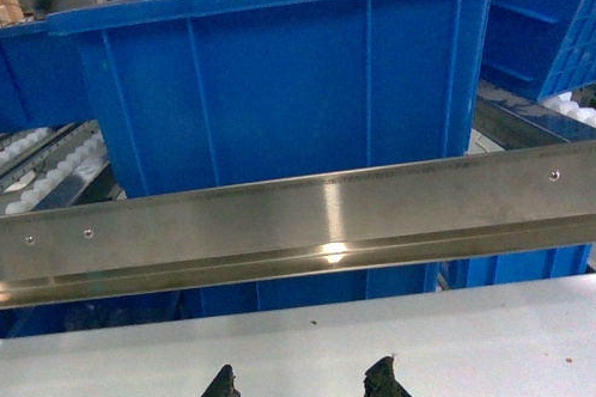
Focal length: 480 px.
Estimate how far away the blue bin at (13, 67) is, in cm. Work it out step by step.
True span ≈ 16.9 cm
Endpoints: (6, 28), (24, 128)
Span in the image = sqrt((24 - 6)^2 + (128 - 28)^2) = 102 px
Depth = focal length * true span / span in the image = 480 * 16.9 / 102 = 79.5 cm
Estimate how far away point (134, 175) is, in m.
0.431
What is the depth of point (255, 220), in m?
0.422
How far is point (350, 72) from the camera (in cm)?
37.8
